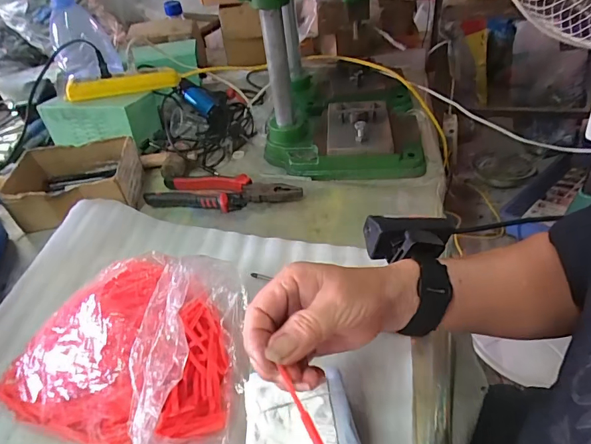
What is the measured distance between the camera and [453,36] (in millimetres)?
1010

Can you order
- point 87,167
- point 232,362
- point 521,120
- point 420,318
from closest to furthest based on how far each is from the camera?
point 420,318 < point 232,362 < point 87,167 < point 521,120

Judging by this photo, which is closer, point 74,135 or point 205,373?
point 205,373

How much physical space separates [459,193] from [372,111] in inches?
29.85

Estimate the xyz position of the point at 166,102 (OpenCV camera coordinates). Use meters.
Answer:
(-0.244, -0.227, 0.802)

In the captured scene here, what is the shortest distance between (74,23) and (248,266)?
0.587 m

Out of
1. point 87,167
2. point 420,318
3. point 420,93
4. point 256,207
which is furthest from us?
point 420,93

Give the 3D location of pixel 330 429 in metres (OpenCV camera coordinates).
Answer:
(0.027, 0.158, 0.326)

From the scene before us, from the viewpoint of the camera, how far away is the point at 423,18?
1.692 meters

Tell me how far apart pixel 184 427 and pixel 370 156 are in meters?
0.428

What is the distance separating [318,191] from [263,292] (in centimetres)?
36.0

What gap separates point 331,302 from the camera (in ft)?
0.851

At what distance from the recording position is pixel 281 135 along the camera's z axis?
678 mm

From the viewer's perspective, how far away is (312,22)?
0.982 m

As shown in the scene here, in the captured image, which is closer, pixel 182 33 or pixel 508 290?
pixel 508 290

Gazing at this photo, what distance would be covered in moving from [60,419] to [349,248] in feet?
1.088

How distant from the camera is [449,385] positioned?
0.404 meters

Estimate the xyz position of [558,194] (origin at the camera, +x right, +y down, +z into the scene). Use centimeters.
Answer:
(78.2, -8.2, 120.4)

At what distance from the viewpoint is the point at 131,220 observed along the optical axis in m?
0.575

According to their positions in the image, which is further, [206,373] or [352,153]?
[352,153]

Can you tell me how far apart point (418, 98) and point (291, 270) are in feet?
2.111

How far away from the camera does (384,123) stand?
26.05 inches

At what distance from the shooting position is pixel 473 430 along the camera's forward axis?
1.269 ft
